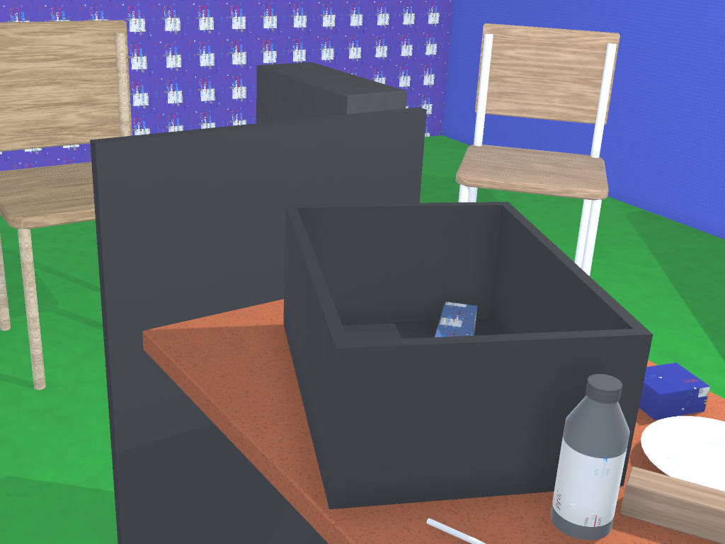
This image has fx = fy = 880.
- the bottle near (591, 462) distance from lens (centimetres): 77.7
- the box near (672, 392) z distance from camera (centimetres): 100.2
- depth at pixel (503, 278) (centimetres): 117.3
